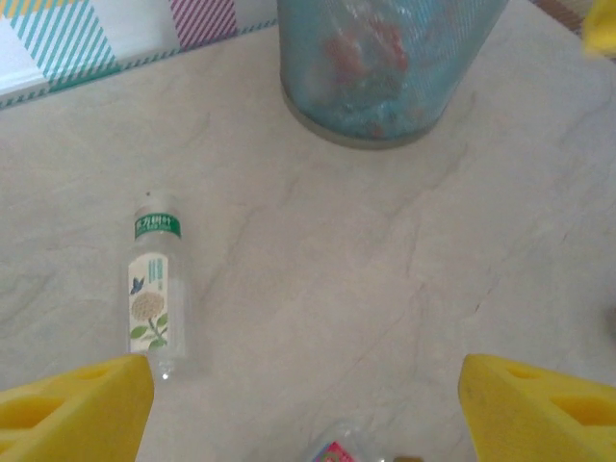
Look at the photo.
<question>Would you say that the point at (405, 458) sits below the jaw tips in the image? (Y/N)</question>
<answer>Y</answer>
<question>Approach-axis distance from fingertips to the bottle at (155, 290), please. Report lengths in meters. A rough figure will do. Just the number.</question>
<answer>0.17</answer>
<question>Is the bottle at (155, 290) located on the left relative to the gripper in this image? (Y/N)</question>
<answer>Y</answer>
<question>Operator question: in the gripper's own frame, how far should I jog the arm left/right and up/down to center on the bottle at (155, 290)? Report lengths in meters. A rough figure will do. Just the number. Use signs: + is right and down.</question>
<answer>(-0.11, 0.09)</answer>
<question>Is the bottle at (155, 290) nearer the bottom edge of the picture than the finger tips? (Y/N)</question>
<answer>N</answer>
